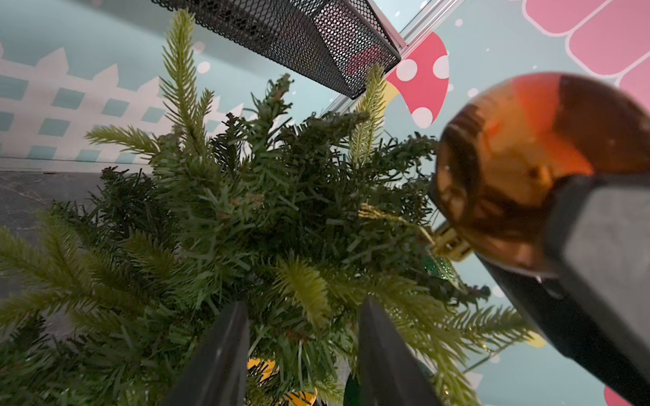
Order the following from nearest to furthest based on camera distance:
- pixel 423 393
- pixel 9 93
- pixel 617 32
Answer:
1. pixel 423 393
2. pixel 9 93
3. pixel 617 32

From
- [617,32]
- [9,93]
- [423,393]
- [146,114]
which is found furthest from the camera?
[617,32]

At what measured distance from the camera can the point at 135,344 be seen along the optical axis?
6.53 inches

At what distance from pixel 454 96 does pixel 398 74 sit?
0.13 m

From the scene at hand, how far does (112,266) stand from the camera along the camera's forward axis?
22.6 cm

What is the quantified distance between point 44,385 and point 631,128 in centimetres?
21.4

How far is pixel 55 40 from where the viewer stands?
0.30 meters

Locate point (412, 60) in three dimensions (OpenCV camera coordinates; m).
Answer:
(0.189, -0.295, 0.709)

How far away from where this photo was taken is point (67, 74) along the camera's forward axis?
1.097 feet

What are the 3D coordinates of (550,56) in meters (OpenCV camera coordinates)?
(0.402, -0.249, 0.602)

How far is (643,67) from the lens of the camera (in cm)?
54.8

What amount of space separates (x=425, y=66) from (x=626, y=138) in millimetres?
693

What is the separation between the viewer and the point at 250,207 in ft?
0.48

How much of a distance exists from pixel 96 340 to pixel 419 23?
0.74 metres

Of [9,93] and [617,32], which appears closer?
[9,93]

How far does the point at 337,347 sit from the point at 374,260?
0.05 metres

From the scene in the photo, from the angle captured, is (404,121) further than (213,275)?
Yes

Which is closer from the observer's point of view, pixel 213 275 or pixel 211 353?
pixel 211 353

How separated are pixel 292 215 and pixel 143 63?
1.131 feet

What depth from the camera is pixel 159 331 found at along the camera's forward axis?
178mm

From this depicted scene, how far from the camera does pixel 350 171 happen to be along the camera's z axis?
0.558ft

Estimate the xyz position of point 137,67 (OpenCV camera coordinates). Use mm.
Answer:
(-236, -160, 376)

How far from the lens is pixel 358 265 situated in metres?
0.15
